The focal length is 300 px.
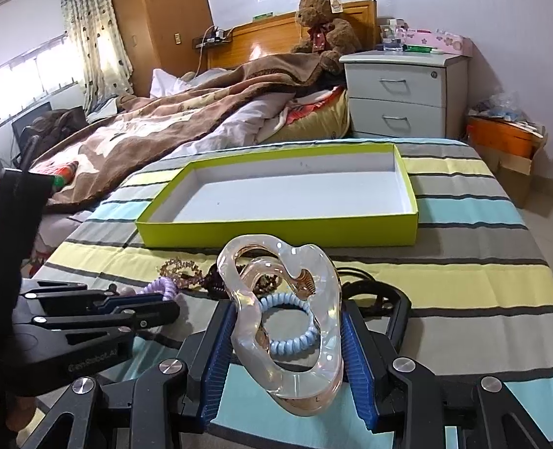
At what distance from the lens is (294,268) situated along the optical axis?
0.428 feet

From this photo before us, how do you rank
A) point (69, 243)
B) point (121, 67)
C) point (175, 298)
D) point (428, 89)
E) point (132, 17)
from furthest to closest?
1. point (121, 67)
2. point (132, 17)
3. point (428, 89)
4. point (69, 243)
5. point (175, 298)

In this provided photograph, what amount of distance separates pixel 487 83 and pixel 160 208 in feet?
4.494

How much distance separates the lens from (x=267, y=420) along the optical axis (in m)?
0.146

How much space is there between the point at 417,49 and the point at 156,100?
1.358 meters

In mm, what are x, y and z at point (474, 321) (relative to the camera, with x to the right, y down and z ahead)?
(134, 65, 165)

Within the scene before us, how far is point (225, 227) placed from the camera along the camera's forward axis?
0.268 m

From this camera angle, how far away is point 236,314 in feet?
0.377

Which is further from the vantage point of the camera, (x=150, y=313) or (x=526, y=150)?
(x=526, y=150)

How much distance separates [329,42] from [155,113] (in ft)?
3.162

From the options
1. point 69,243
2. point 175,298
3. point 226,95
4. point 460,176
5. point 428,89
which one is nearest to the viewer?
point 175,298

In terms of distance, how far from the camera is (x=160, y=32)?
1805 millimetres

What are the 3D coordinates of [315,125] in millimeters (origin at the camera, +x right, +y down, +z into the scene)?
(139, -355, 1037)

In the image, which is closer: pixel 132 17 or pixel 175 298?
pixel 175 298

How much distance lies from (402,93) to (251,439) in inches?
41.38

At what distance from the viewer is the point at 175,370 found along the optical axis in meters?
0.072

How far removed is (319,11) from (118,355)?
137.4 centimetres

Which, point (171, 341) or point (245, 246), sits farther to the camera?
point (171, 341)

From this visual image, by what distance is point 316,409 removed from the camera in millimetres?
112

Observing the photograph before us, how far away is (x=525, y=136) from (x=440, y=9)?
2.213ft

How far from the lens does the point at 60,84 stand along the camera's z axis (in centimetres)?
201.7

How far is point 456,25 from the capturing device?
93.4 cm

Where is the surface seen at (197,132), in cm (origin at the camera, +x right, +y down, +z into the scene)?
(-24.9, -29.0, 89.8)
